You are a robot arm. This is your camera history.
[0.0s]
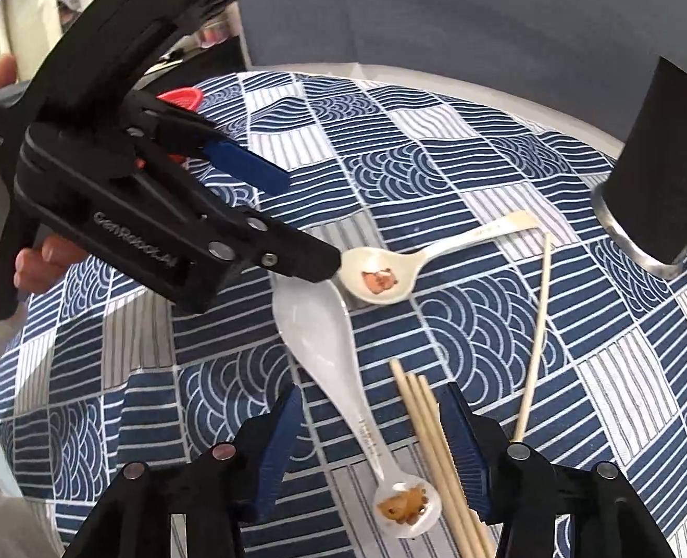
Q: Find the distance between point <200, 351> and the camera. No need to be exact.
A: approx. 17 cm
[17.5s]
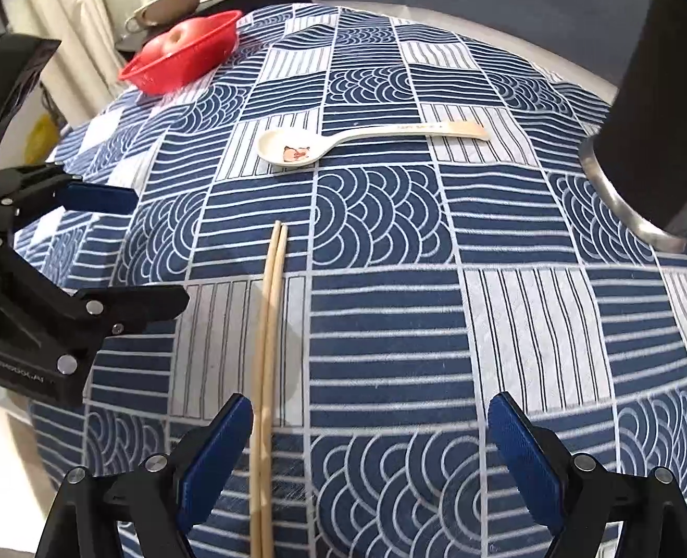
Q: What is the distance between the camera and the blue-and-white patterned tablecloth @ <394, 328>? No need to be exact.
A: approx. 14 cm
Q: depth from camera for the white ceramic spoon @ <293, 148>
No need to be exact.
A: approx. 20 cm
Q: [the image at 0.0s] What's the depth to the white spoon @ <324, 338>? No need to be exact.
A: approx. 16 cm
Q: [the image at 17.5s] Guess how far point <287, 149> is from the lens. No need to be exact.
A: approx. 20 cm
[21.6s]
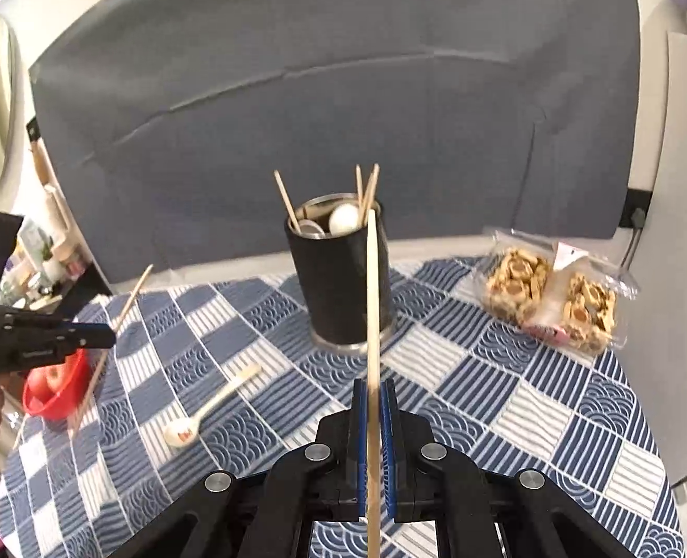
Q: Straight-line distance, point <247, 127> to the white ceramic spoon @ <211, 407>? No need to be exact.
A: approx. 40 cm
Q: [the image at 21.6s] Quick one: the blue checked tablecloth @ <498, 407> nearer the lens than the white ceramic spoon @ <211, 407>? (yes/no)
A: yes
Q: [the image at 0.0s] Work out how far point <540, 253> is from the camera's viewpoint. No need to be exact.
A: approx. 19 cm
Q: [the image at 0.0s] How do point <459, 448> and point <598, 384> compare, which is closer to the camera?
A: point <459, 448>
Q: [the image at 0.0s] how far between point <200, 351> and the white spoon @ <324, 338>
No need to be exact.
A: approx. 8 cm
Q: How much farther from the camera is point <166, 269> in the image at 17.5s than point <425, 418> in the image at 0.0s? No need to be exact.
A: 4 cm
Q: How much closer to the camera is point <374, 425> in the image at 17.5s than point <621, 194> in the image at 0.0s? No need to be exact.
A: 6 cm
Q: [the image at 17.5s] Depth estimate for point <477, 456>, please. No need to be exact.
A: approx. 11 cm
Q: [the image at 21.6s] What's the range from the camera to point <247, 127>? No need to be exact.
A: approx. 44 cm
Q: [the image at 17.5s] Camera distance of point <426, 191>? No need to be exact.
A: approx. 18 cm
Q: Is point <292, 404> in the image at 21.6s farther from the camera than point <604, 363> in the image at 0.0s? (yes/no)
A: yes
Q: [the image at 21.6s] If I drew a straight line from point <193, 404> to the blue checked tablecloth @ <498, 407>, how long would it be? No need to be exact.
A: approx. 36 cm
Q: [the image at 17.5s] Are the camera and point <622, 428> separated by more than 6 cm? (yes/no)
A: yes
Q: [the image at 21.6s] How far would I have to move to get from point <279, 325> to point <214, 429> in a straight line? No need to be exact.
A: approx. 17 cm
